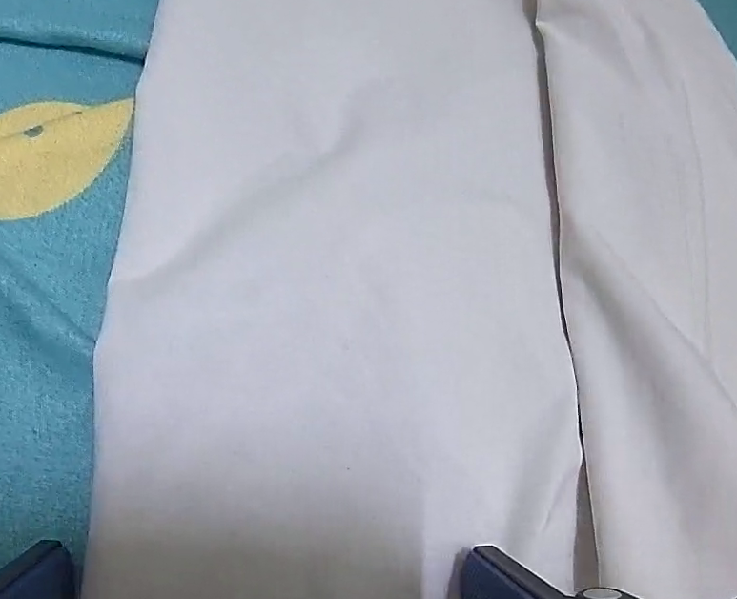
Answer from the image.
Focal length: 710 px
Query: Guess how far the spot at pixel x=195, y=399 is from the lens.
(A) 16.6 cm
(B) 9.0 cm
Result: A
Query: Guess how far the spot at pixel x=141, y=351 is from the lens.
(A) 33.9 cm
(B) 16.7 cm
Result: B
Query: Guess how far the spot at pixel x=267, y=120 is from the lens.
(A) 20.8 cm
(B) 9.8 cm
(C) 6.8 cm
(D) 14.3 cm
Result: A
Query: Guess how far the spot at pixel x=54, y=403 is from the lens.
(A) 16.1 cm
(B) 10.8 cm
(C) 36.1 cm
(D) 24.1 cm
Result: A
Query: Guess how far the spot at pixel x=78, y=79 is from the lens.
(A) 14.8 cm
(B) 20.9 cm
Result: B
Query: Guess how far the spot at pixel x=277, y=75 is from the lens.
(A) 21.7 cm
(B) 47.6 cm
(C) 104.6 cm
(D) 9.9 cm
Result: A
